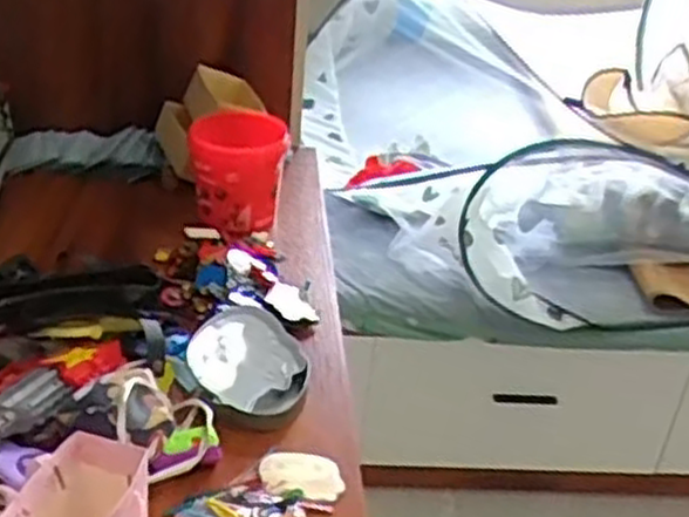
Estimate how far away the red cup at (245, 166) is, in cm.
124.5
